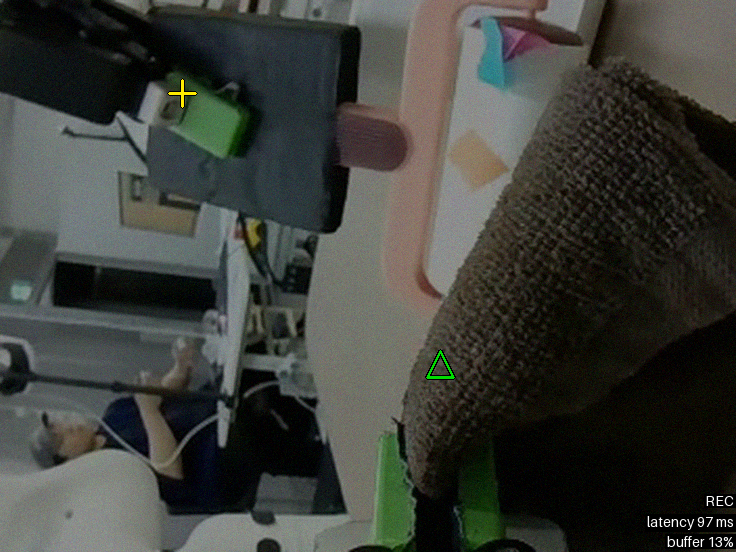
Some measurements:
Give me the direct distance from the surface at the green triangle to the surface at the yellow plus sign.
~20.8 centimetres.
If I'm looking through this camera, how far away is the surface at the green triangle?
~13.4 centimetres.
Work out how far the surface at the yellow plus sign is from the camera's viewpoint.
~29.9 centimetres.
